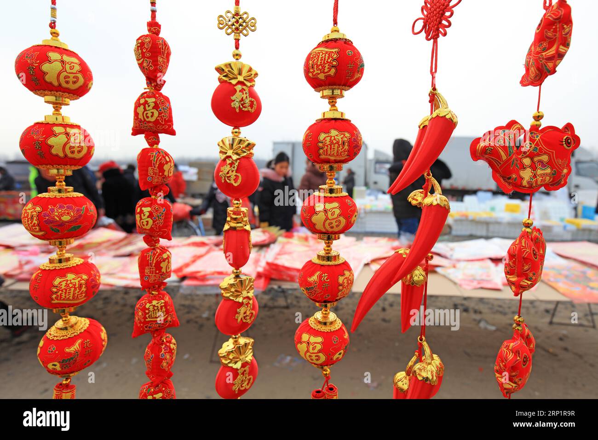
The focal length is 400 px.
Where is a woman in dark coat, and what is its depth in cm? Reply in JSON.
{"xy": [277, 195], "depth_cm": 483.4}
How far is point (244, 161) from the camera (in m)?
1.343
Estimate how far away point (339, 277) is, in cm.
138.9
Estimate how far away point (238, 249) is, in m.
1.397
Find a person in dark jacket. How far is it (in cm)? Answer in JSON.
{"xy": [400, 199], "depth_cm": 412.3}
